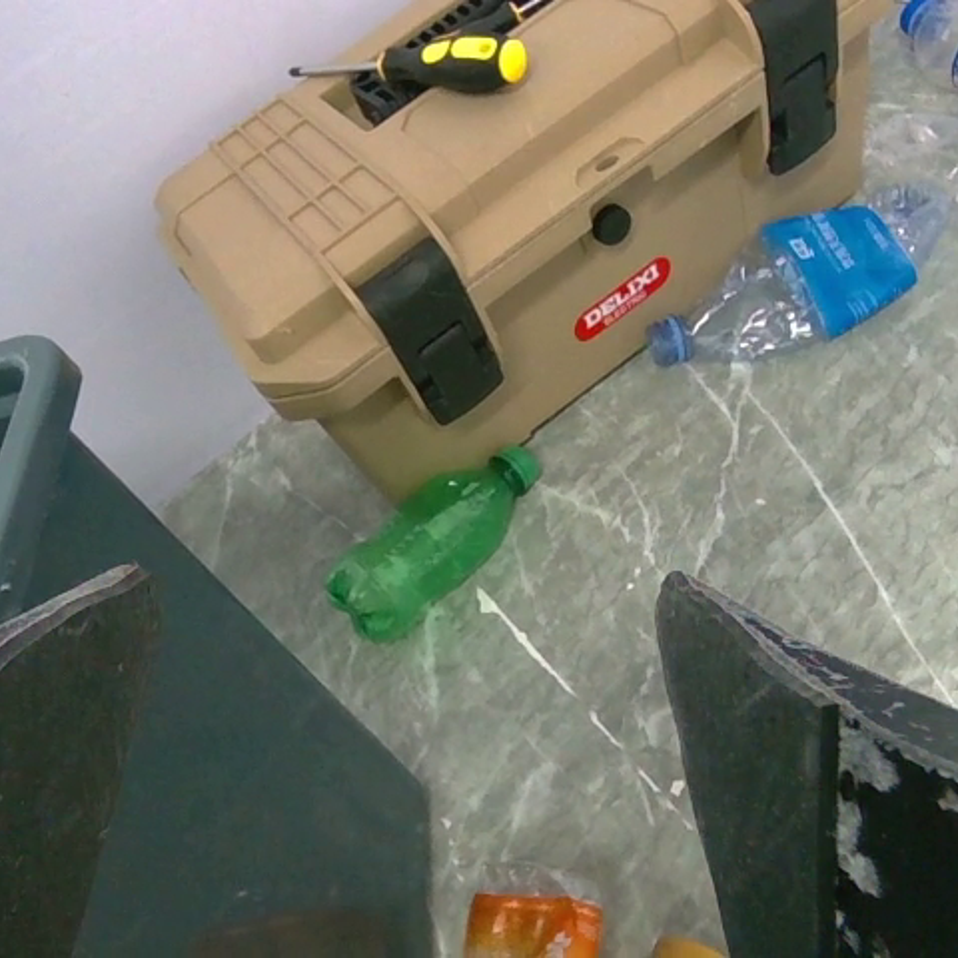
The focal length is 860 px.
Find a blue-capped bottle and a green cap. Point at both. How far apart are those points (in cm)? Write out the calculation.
Blue-capped bottle: pixel (827, 264), depth ≈ 55.5 cm
Green cap: pixel (515, 464), depth ≈ 56.7 cm
Difference across the image ≈ 23.9 cm
Depth difference = 56.7 - 55.5 = 1.2 cm
Total distance = √(difference across the image² + depth difference²) = √(23.9² + 1.2²) = 23.9 cm
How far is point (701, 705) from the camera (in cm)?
12.5
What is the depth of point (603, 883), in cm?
43.2
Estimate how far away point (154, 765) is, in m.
0.249
